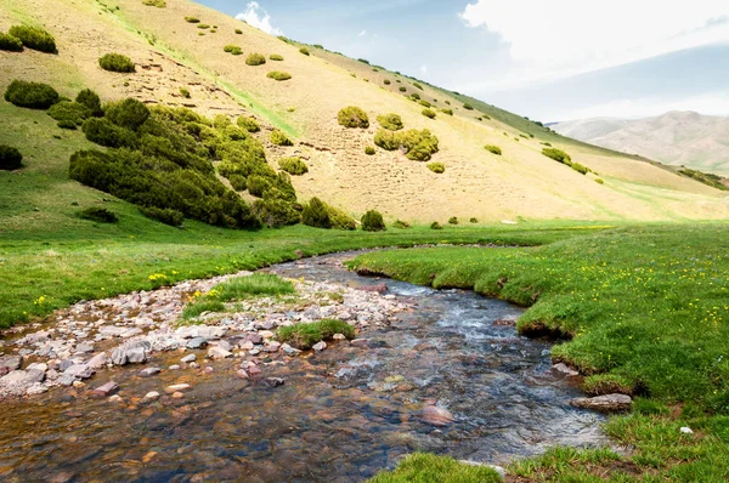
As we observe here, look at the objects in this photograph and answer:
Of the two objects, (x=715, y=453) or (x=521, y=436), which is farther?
(x=521, y=436)

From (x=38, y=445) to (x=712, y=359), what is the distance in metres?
14.8

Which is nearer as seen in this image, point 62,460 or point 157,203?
point 62,460

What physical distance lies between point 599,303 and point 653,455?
8327mm

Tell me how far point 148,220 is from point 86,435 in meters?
37.7

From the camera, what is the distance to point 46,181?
4106 centimetres

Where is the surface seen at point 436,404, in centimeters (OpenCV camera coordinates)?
(178, 403, 1025)

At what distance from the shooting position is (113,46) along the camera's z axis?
74.9 meters

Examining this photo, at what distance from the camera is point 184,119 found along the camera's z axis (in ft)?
216

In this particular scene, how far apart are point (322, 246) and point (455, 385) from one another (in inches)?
1357

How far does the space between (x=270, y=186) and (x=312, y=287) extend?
131 feet

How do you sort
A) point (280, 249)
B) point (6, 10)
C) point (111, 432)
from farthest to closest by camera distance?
point (6, 10)
point (280, 249)
point (111, 432)

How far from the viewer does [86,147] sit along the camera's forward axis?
162 ft

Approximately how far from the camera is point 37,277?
20547mm

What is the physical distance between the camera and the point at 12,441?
27.0 feet

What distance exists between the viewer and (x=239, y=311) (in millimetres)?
17938

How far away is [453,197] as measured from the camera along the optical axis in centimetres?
7369

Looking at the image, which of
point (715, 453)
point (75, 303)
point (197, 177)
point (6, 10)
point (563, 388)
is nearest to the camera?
point (715, 453)

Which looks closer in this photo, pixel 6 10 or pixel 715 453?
pixel 715 453

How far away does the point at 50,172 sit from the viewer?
141ft

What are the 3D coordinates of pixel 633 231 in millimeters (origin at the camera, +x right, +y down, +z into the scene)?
(23116, -887, 35688)

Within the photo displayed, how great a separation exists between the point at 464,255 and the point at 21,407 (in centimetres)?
2817

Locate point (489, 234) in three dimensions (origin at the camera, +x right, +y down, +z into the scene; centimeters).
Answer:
(1566, -84, 5225)
